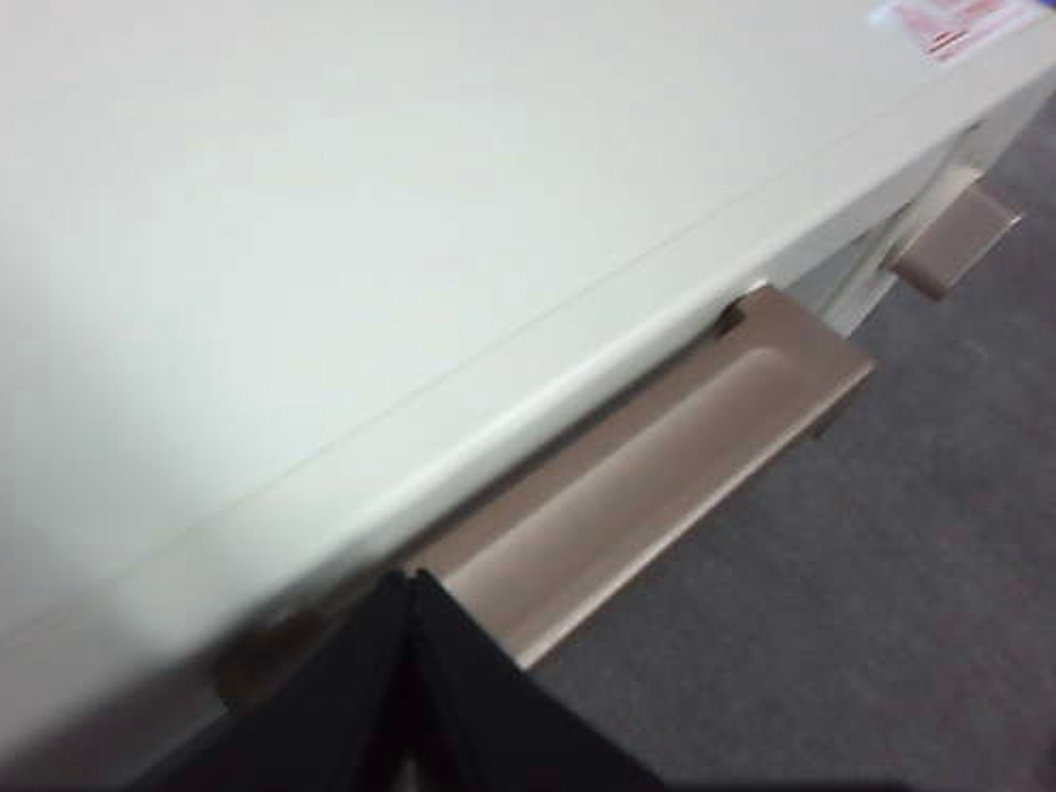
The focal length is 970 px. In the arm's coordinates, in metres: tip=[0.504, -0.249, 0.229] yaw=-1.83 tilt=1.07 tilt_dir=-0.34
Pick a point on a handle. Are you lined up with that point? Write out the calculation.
Handle: pixel (668, 457)
Where the gripper would land if lowered straight down: (411, 652)
Error right in the image ≈ 0.046 m
Error up in the image ≈ 0.044 m
Image right, in the arm's axes = (cos(yaw), sin(yaw)) = (cos(-1.83), sin(-1.83)) = (-0.256, -0.967)
Image up, in the arm's axes = (-sin(yaw), cos(yaw)) = (0.967, -0.256)
Move = error right × image right + error up × image up = 0.046 × (-0.256, -0.967) + 0.044 × (0.967, -0.256) = (0.031, -0.056) m
Target = tip + move = (0.504, -0.249) + (0.031, -0.056) = (0.535, -0.305) m
Length of the move = √(0.031² + (-0.056)²) = 0.064 m
Lined up (within 0.02 m)? 0.064 ≥ 0.02, so no
